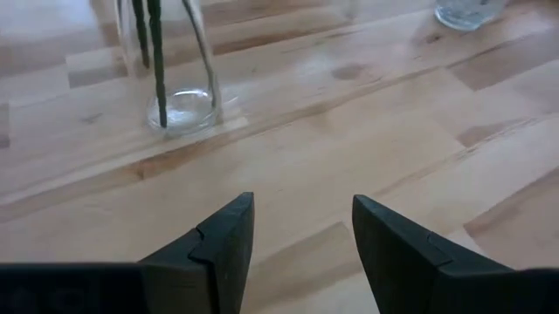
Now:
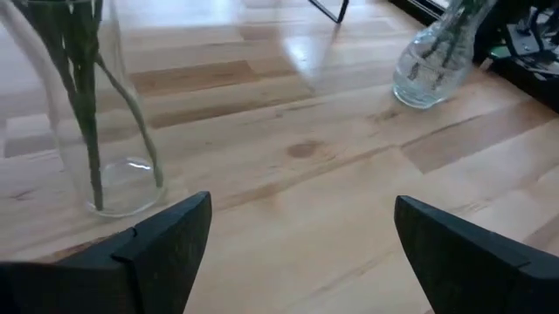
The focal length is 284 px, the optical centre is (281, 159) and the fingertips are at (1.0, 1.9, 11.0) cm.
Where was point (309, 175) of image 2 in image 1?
[356, 95]
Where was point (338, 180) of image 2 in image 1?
[386, 99]
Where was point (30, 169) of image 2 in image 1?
[94, 97]
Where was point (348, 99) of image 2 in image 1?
[388, 25]
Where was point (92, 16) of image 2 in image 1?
out of view
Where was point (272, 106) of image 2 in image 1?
[313, 34]
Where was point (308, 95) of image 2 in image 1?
[347, 23]
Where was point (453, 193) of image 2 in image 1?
[509, 107]
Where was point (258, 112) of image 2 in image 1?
[298, 40]
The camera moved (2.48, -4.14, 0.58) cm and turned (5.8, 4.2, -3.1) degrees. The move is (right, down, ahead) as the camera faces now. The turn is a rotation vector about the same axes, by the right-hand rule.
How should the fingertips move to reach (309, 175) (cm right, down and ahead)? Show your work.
In image 1: (356, 95)
Lens distortion: small
Without the rotation = (356, 95) rotated by (-5.8, -4.2, 3.1) degrees = (336, 129)
Parallax in y = 129 − 175 = -46 px
Pixels from centre = 129 − 159 = -30 px
Depth = (focal length × move down − pixels from centre × move ahead) / parallax = (284 × (-4.14) − (-30) × 0.58) / (-46) = (-1175.76 − (-17.4)) / (-46) = -1158.36 / (-46) = 25.2 cm
Right of the camera = (x − centre x) × depth / focal length = (309 − 281) × 25.2 / 284 = 2.5 cm
Down from the camera = (y − centre y) × depth / focal length = (175 − 159) × 25.2 / 284 = 1.4 cm
Offset = (right, down, depth) − fingertips = (2.5, 1.4, 25.2) − (1.0, 1.9, 11.0) = (1.5, -0.5, 14.2) cm
Between the fingers? no
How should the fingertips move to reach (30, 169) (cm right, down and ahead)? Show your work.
In image 1: (94, 97)
Lens distortion: small
Without the rotation = (94, 97) rotated by (-5.8, -4.2, 3.1) degrees = (70, 113)
Parallax in y = 113 − 169 = -56 px
Pixels from centre = 113 − 159 = -46 px
Depth = (focal length × move down − pixels from centre × move ahead) / parallax = (284 × (-4.14) − (-46) × 0.58) / (-56) = (-1175.76 − (-26.68)) / (-56) = -1149.08 / (-56) = 20.5 cm
Right of the camera ≈ -18.4 cm
Down from the camera ≈ 0.8 cm
Offset = (right, down, depth) − fingertips = (-18.4, 0.8, 20.5) − (1.0, 1.9, 11.0) = (-19.4, -1.1, 9.5) cm
Between the fingers? no
